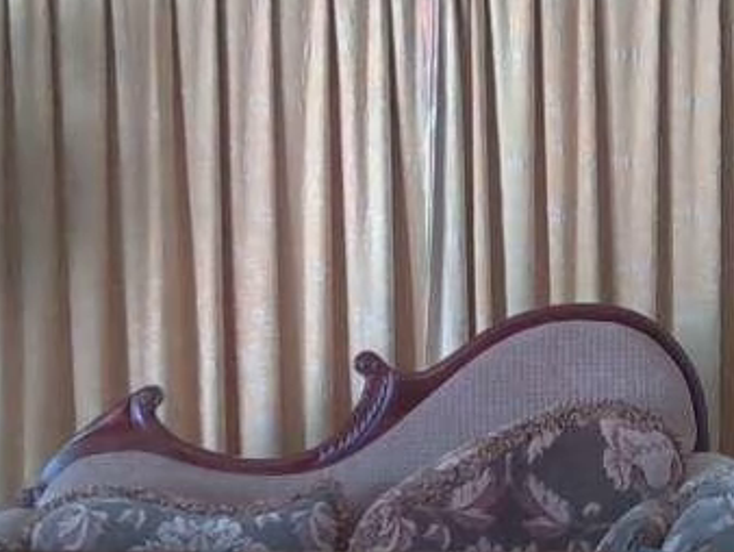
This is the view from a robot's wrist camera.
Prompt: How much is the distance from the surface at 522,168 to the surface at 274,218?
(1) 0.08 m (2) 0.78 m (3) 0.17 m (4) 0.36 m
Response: (2) 0.78 m

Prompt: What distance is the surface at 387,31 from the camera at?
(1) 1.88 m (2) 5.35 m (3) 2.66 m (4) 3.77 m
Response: (3) 2.66 m

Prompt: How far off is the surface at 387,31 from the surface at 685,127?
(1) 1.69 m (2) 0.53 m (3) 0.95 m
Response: (3) 0.95 m

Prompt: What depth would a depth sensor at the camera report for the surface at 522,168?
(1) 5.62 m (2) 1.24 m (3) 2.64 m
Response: (3) 2.64 m

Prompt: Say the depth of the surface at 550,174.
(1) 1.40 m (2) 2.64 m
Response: (2) 2.64 m

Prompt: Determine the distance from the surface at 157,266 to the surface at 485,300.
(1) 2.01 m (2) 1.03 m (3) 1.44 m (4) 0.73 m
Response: (2) 1.03 m

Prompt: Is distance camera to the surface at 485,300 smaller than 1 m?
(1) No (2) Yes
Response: (1) No

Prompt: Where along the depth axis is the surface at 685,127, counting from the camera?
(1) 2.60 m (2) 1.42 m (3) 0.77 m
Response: (1) 2.60 m

